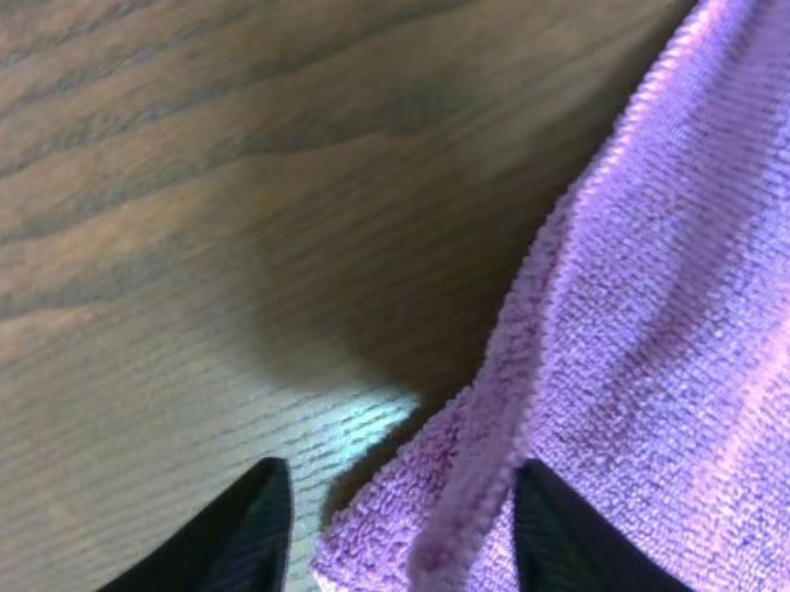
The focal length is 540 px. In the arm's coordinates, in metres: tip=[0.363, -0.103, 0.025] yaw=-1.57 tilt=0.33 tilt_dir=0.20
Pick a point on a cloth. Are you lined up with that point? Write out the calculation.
Cloth: at (698, 375)
Going straight down, the gripper lands at: (403, 414)
Error right in the picture ~ 0.062 m
Error up in the picture ~ 0.016 m
Picture right, in the arm's axes = (cos(yaw), sin(yaw)) = (cos(-1.57), sin(-1.57)) = (0.001, -1.000)
Picture up, in the arm's axes = (-sin(yaw), cos(yaw)) = (1.000, 0.001)
Move = error right * picture right + error up * picture up = 0.062 * (0.001, -1.000) + 0.016 * (1.000, 0.001) = (0.016, -0.062) m
Goal = tip + move = (0.363, -0.103) + (0.016, -0.062) = (0.379, -0.165) m
Distance to move = sqrt(0.016**2 + (-0.062)**2) = 0.064 m
Lined up (within 0.02 m)? 0.064 >= 0.02, so no
